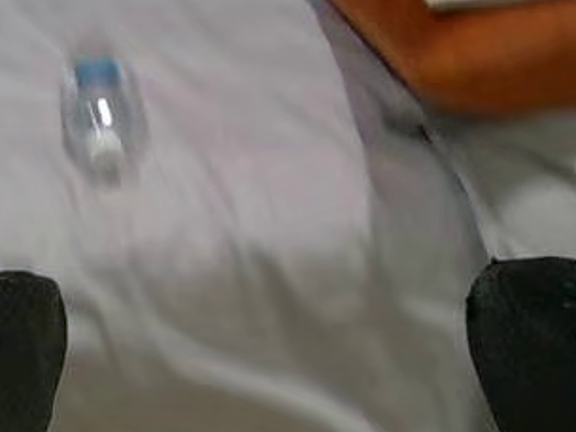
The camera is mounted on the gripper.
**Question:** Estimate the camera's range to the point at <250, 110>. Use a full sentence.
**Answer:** The point at <250, 110> has a depth from the camera of 67.9 cm.

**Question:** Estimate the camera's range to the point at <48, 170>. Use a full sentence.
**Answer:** The point at <48, 170> has a depth from the camera of 61.1 cm.

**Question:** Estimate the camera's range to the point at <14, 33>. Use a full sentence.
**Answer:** The point at <14, 33> has a depth from the camera of 80.8 cm.

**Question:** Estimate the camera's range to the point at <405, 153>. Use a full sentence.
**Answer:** The point at <405, 153> has a depth from the camera of 61.7 cm.

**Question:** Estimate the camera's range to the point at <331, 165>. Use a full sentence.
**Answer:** The point at <331, 165> has a depth from the camera of 61.5 cm.

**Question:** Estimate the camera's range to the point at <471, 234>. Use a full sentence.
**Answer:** The point at <471, 234> has a depth from the camera of 56.7 cm.

